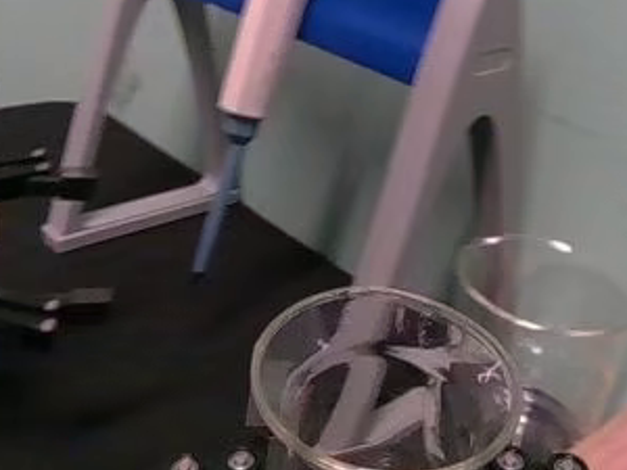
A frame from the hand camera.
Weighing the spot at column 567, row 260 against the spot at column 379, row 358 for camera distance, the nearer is the spot at column 379, row 358.
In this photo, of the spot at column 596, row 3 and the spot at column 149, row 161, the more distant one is the spot at column 149, row 161.
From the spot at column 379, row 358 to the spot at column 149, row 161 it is 62.6 centimeters.
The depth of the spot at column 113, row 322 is 54.3 centimeters.
